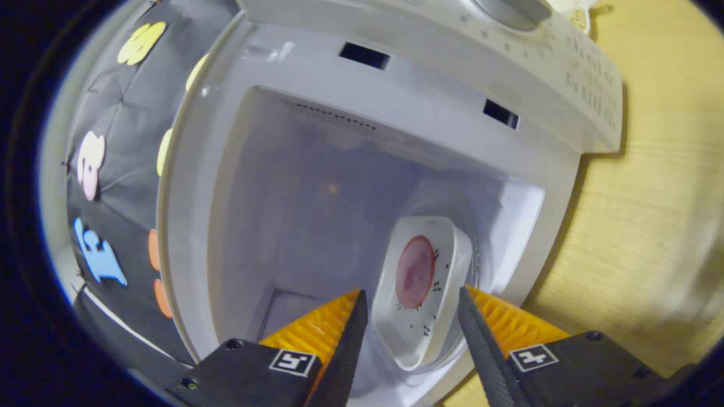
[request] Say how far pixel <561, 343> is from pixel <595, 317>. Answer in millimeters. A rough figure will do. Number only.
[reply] 94
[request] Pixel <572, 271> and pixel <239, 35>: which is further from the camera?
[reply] pixel <572, 271>
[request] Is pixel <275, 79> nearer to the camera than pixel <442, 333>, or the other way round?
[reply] pixel <275, 79>
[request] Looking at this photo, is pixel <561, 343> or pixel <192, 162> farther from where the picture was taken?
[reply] pixel <192, 162>
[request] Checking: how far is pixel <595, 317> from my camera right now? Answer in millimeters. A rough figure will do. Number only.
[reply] 90
